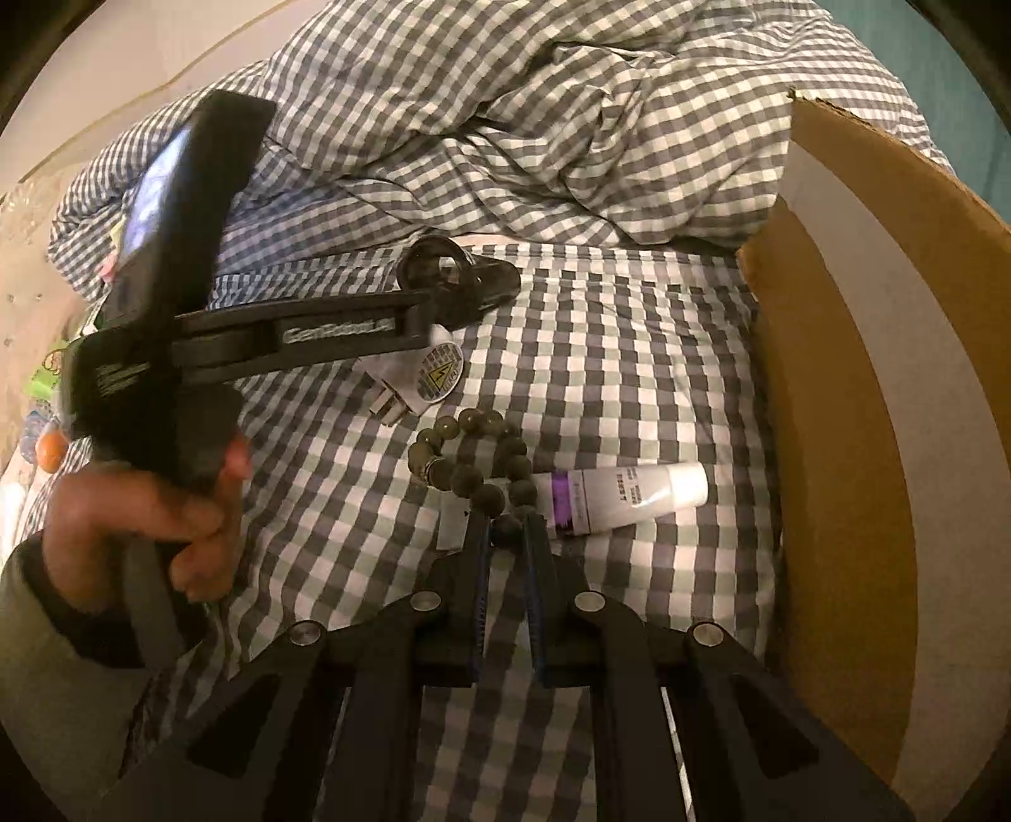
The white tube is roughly 2.4 cm across.
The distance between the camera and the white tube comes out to 15.0 cm.
